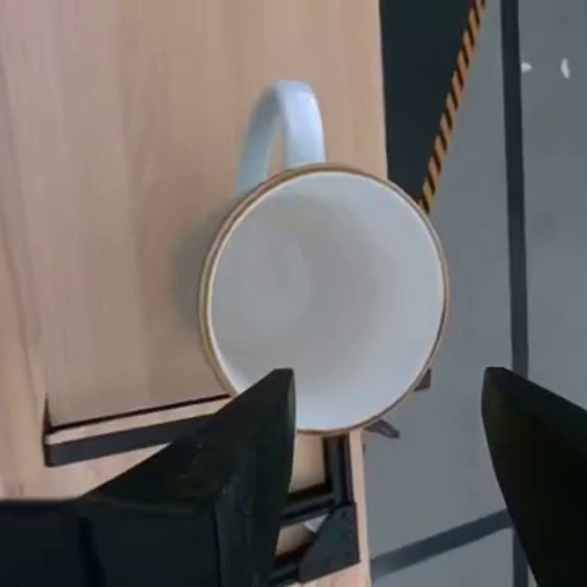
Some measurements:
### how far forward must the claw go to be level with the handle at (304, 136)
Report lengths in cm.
9.2 cm.

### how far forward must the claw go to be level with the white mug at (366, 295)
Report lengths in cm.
10.0 cm.

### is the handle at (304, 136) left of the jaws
Yes.

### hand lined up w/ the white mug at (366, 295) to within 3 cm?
Yes.

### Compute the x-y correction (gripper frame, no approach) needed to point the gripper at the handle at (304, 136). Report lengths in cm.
2.4 cm to the left; 4.3 cm up.

